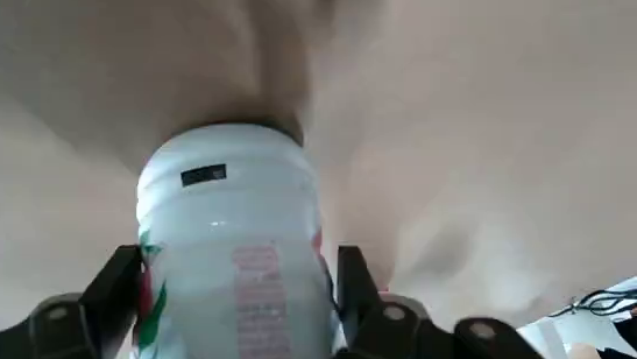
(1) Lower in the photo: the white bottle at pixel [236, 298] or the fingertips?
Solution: The white bottle at pixel [236, 298]
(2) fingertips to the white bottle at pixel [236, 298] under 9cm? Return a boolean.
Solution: True
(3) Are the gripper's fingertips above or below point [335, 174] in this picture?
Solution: Below
